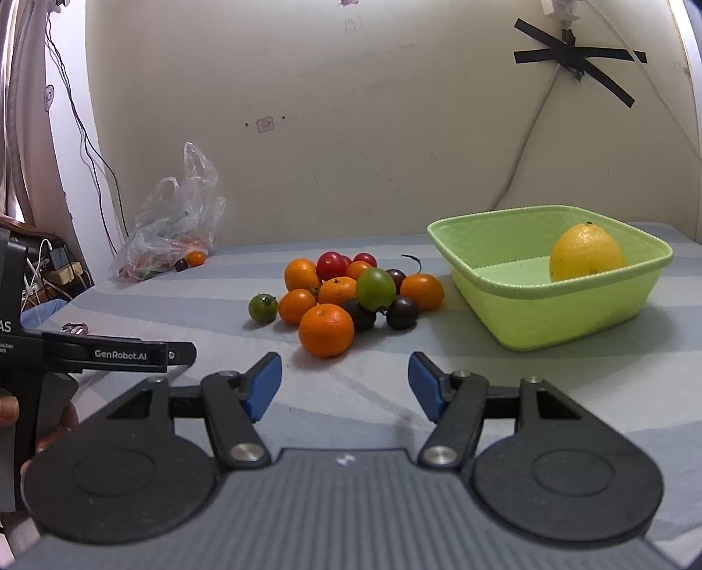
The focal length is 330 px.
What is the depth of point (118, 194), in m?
0.699
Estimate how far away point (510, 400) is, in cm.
8.1
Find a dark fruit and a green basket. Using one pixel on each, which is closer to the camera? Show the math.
Dark fruit: pixel (364, 319), depth ≈ 23.4 cm
Green basket: pixel (496, 254), depth ≈ 29.3 cm
Depths: 23.4 < 29.3
Answer: dark fruit
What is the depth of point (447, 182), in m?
0.440
